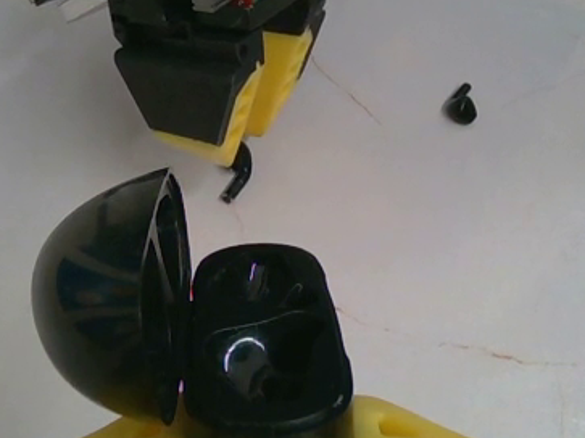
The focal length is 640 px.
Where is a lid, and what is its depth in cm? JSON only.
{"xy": [112, 277], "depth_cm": 7.8}
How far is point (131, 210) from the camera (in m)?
0.087
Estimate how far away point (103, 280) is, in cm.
7.8
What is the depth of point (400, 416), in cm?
8.3
